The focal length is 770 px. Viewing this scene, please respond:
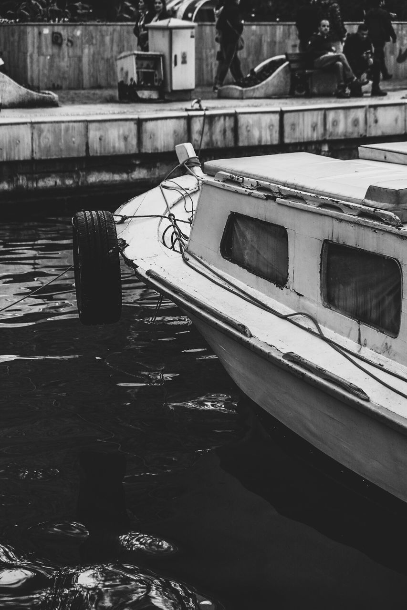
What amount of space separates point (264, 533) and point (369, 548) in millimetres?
577

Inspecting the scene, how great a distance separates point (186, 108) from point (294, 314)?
347 inches

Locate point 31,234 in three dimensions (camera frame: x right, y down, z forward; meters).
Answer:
(-2.34, -0.96, 10.45)

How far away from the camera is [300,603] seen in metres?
3.74

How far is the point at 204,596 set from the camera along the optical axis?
379 centimetres

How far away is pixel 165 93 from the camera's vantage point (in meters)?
15.9

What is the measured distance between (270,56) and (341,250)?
16.7 meters

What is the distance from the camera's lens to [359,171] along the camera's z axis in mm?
5051

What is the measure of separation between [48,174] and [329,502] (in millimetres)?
8616

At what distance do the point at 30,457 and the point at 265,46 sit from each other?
1695 centimetres

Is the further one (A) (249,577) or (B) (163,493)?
(B) (163,493)

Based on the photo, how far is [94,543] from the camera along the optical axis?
4.23 meters

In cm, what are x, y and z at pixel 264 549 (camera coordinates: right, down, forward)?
(33, 132, 414)

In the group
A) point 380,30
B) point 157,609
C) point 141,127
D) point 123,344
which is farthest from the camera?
point 380,30

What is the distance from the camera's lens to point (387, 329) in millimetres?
4195

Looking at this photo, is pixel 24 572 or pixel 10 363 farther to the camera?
pixel 10 363

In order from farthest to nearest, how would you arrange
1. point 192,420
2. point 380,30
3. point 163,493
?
1. point 380,30
2. point 192,420
3. point 163,493

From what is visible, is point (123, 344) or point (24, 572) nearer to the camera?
point (24, 572)

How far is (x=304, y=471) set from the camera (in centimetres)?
487

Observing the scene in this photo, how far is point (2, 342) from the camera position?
6.80 metres

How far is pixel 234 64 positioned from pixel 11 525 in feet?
48.3

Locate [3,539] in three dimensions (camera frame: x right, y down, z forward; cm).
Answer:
(-111, 130, 425)

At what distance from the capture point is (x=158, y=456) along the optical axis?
5066 mm
